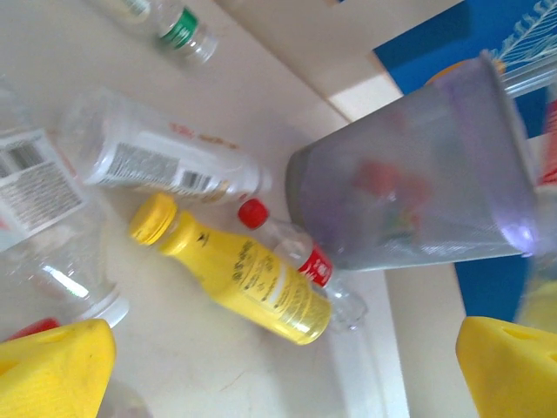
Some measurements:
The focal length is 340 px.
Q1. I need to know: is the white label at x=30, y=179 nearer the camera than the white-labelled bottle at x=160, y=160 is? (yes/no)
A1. Yes.

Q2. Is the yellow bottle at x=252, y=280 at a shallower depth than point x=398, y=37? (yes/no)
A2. Yes.

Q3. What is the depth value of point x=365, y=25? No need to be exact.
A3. Roughly 56 cm.

